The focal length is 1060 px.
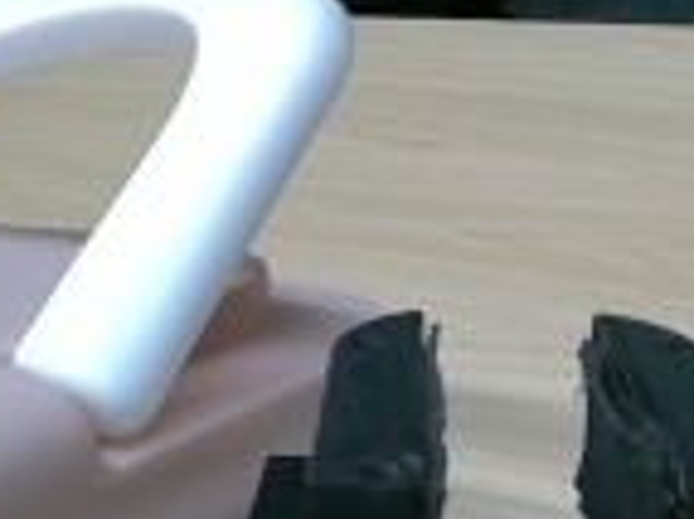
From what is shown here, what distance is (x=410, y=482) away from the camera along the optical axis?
73mm

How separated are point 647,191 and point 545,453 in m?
0.141

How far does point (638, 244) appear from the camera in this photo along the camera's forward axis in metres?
0.406

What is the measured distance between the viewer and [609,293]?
1.283 ft

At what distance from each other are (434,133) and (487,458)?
7.98 inches

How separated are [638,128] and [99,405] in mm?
384

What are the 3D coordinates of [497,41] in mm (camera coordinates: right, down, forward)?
(80, -114, 557)

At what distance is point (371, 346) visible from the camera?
0.319ft

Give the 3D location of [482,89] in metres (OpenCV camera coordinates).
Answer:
(0.068, -0.083, 0.522)

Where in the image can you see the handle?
(191,191)

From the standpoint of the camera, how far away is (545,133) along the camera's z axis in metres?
0.481

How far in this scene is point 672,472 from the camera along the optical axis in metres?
0.075

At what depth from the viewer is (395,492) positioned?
73mm

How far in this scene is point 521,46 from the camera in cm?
54.6

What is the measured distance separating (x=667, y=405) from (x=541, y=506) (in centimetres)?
25.4
